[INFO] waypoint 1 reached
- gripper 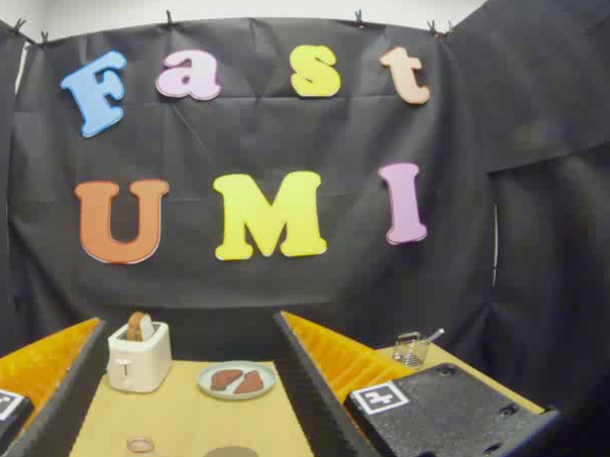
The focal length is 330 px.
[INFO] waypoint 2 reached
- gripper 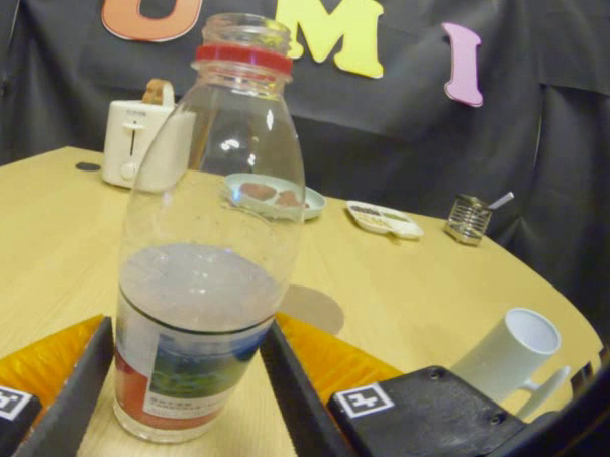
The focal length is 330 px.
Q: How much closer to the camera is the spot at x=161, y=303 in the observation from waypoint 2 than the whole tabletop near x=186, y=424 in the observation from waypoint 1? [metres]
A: 0.418 meters.
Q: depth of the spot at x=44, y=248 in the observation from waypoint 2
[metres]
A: 0.230 meters.
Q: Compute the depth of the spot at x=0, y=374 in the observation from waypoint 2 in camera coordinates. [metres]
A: 0.060 meters.
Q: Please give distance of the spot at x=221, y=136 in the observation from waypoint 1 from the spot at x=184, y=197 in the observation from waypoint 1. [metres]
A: 0.242 meters.
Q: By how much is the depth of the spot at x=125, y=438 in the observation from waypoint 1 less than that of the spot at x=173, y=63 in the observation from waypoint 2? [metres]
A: 0.192 meters.
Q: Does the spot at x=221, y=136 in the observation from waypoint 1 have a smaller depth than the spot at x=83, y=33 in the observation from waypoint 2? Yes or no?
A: No.
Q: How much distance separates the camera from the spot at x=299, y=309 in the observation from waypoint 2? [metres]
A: 0.286 meters.
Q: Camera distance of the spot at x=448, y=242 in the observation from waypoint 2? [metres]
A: 0.611 meters.
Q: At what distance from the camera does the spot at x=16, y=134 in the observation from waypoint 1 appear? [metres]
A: 0.740 meters.
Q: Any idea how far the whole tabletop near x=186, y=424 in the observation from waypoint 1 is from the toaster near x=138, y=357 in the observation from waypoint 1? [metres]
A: 0.199 meters.
